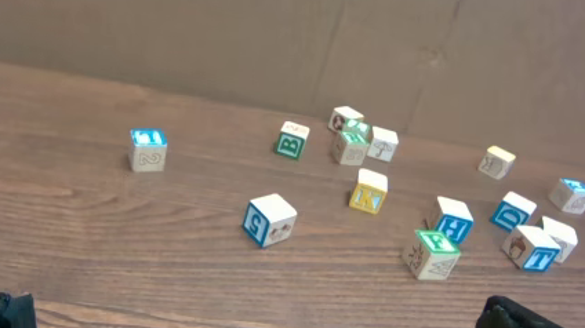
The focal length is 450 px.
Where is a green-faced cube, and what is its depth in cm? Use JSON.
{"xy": [432, 251], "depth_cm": 37.1}
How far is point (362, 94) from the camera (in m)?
0.63
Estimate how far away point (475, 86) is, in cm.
63.0
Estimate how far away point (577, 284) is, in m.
0.42
